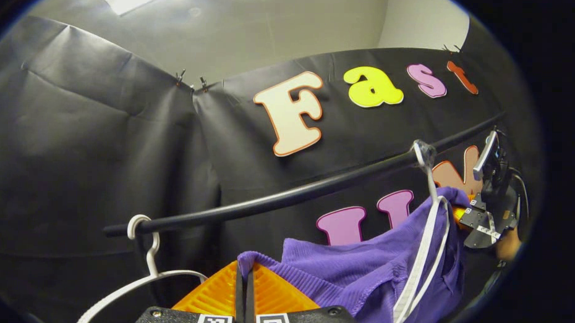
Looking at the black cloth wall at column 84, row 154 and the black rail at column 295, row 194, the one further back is the black cloth wall.
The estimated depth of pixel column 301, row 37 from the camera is 1.260 m.
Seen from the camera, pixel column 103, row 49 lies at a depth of 0.285 m.
